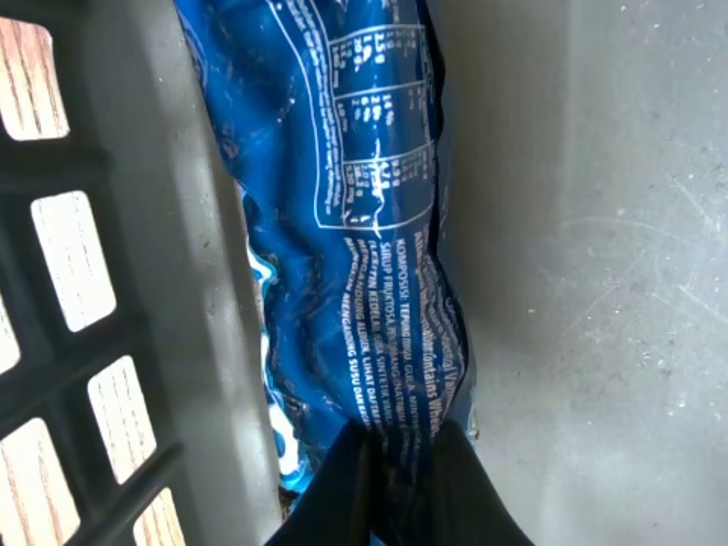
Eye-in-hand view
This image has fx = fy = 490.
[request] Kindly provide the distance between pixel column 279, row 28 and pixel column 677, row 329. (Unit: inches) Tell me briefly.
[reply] Going straight from pixel column 279, row 28 to pixel column 677, row 329 covers 4.2 in.
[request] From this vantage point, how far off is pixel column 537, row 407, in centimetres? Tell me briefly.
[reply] The range from the camera to pixel column 537, row 407 is 12.2 cm.
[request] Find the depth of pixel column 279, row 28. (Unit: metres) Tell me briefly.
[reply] Along the camera's viewing axis, pixel column 279, row 28 is 0.077 m out.
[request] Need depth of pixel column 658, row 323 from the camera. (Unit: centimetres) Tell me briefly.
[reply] From the viewpoint of this photo, pixel column 658, row 323 is 11.2 cm away.
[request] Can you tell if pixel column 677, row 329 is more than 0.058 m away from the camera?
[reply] Yes
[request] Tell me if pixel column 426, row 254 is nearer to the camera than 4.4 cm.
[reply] No
